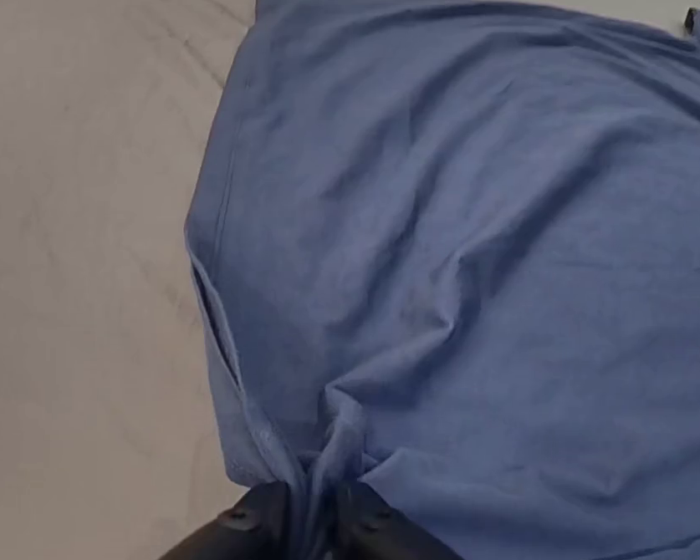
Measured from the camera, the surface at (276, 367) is 19 centimetres away.
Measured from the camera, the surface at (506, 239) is 23 centimetres away.
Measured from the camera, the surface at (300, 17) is 37 centimetres away.
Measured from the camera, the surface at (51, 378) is 19 centimetres away.
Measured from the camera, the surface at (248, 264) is 22 centimetres away.
